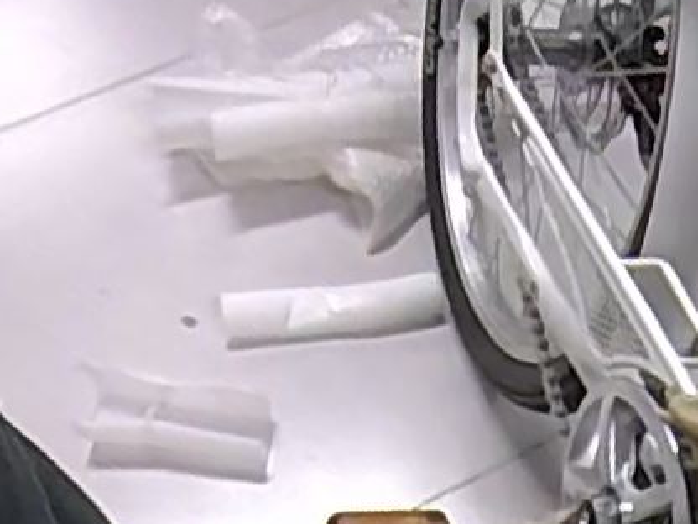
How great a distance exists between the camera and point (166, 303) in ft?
3.54

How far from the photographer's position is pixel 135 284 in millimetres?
1085

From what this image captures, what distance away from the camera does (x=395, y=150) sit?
111.5 centimetres

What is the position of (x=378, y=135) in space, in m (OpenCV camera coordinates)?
(0.028, -0.119, 1.111)

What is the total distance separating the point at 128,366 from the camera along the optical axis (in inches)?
38.92

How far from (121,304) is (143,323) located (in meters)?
0.03

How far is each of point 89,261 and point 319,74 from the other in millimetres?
288

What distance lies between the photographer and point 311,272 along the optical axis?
1.11 m

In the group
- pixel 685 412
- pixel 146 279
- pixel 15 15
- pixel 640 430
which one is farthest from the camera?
pixel 15 15

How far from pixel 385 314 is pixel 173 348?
0.19 meters

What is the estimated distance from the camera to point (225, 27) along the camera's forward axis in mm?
1293

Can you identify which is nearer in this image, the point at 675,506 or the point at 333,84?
the point at 675,506

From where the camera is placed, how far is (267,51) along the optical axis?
49.38 inches

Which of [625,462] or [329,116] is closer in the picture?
[625,462]

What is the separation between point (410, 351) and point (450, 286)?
11.5cm

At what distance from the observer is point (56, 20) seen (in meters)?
1.42

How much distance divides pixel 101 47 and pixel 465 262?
57.7cm

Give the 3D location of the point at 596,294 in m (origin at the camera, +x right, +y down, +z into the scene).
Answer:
(0.142, 0.019, 0.674)

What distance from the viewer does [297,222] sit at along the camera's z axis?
112.2 centimetres

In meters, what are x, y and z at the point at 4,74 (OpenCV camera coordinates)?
(-0.412, -0.223, 1.410)

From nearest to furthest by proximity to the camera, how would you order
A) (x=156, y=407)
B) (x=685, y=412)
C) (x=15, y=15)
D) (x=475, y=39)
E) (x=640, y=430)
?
(x=685, y=412) → (x=640, y=430) → (x=475, y=39) → (x=156, y=407) → (x=15, y=15)

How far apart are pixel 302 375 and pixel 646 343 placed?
45.2cm

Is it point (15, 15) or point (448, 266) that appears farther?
point (15, 15)
